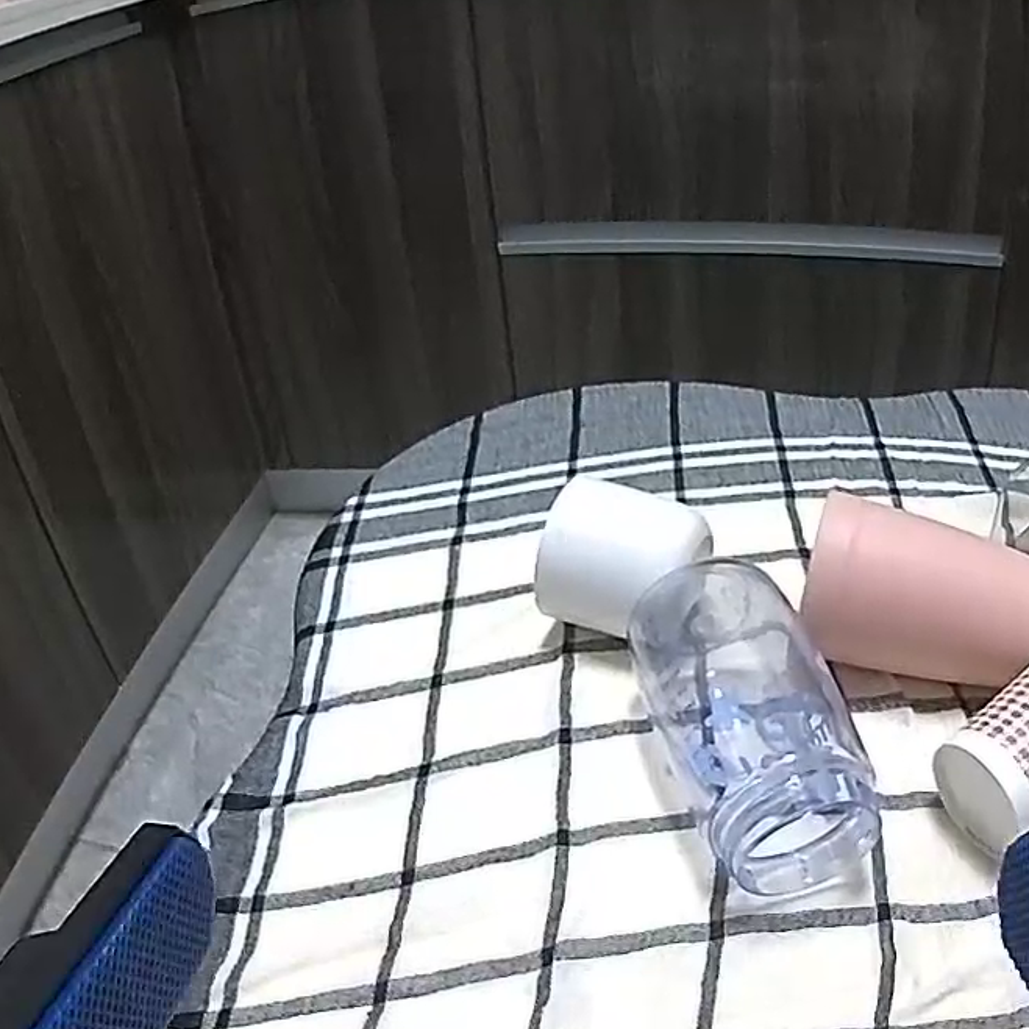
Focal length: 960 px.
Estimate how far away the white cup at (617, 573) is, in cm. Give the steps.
True size ≈ 6.6 cm
Edge pixels: (600, 634), (642, 490)
Size in the image = √((642 − 600)² + (634 − 490)²) = 150 px
Depth = focal length × true size ÷ size in the image = 960 × 6.6 ÷ 150 = 42.2 cm
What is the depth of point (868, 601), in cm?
38.4
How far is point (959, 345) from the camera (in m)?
1.088
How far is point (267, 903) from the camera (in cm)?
34.1
